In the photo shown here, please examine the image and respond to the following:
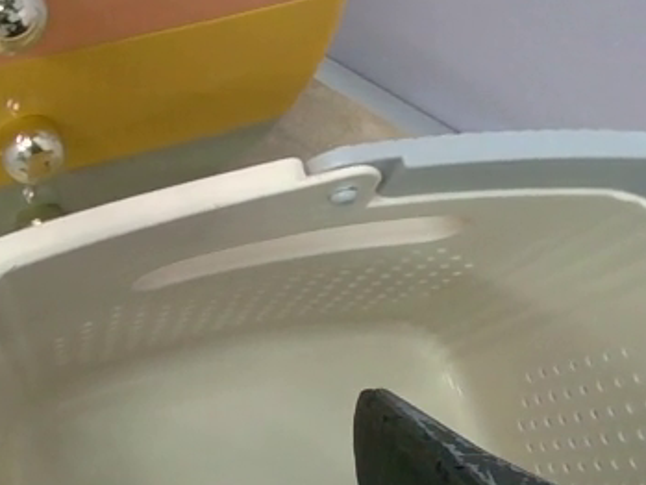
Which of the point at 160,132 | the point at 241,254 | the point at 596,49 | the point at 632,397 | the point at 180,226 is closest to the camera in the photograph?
the point at 180,226

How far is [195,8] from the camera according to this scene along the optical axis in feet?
0.769

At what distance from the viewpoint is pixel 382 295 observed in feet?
1.199

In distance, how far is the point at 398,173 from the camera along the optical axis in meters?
0.231

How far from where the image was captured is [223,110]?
299 mm

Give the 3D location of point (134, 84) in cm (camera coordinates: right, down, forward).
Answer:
(-6.2, -5.2, 25.7)

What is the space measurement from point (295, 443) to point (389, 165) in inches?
8.03

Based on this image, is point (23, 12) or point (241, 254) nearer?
point (23, 12)

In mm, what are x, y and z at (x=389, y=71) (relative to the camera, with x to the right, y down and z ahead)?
(35, -98, 476)

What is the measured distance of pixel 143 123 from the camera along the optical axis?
0.282 m

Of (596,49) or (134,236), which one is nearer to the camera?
(134,236)

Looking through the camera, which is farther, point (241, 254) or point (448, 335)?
point (448, 335)

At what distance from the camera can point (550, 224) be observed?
0.284 m

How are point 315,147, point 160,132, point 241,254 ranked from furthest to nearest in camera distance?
point 315,147 → point 160,132 → point 241,254

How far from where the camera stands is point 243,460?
38.2cm

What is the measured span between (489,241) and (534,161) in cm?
5.9

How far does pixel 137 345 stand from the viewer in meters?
0.347

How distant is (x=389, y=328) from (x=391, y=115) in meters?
0.127

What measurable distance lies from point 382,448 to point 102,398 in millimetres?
267

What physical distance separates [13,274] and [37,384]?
18.2cm

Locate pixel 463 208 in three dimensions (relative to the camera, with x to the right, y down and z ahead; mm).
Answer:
(43, -11, 265)

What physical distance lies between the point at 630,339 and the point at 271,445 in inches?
6.59

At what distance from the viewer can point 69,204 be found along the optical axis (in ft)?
1.083
